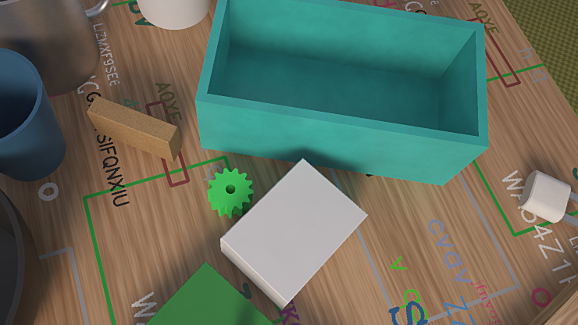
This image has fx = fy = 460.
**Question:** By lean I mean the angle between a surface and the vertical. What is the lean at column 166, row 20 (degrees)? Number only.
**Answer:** 4

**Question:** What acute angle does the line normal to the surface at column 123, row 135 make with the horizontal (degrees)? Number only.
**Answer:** 0

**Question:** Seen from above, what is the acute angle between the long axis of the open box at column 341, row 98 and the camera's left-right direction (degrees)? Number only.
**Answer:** 7

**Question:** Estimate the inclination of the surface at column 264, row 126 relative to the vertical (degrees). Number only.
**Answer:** 0

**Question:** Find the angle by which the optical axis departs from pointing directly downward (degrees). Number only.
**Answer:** 25

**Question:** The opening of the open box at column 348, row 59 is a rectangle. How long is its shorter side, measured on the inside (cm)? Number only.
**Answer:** 10

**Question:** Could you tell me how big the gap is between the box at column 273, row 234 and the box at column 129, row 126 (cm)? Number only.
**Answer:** 8

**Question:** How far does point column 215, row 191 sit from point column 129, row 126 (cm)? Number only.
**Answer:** 8

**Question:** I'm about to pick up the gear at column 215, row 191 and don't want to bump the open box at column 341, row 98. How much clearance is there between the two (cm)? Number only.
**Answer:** 2

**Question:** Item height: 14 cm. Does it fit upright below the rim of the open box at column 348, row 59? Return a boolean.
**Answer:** False

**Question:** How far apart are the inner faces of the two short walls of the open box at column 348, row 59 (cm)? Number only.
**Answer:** 20

